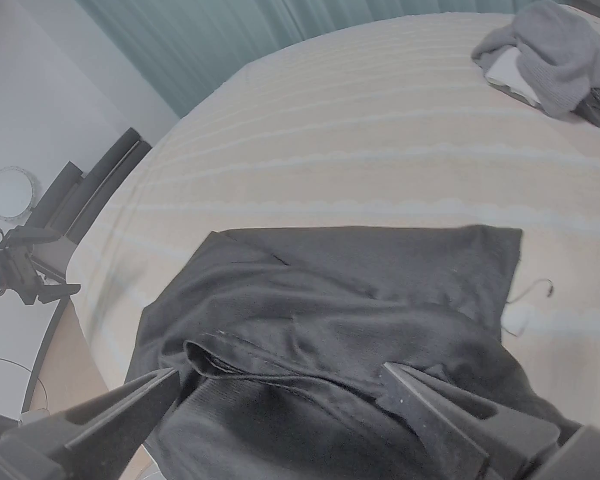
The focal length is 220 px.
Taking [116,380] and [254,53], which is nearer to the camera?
[116,380]

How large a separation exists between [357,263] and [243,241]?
0.111m

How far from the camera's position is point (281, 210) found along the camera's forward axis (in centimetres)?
22.7

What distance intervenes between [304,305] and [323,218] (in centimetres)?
9.3

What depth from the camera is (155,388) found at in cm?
6.2

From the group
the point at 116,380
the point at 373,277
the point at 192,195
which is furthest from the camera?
the point at 192,195

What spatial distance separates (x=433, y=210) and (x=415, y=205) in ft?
0.047

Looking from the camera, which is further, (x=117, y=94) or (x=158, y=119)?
(x=158, y=119)

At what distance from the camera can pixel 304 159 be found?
0.870 feet

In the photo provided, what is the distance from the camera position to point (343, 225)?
0.187 metres

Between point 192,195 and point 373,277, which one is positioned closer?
point 373,277

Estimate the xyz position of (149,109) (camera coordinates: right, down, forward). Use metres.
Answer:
(-1.471, -1.354, 1.777)

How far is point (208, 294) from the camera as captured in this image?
0.159m

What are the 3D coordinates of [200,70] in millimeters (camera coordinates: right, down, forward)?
(-776, -1418, 1491)

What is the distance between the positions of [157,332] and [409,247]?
211 mm

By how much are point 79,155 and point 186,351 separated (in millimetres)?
2559

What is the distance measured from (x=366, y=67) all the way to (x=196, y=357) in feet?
1.768

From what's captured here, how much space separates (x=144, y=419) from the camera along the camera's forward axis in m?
0.052

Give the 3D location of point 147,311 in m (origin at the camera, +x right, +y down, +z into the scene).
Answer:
(-0.144, 0.066, 0.176)

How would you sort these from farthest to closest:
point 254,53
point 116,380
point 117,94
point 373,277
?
point 117,94
point 254,53
point 116,380
point 373,277

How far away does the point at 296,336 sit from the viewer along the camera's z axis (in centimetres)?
11.9

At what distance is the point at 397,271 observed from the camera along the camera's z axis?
13.5cm

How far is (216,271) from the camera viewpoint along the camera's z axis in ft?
0.560
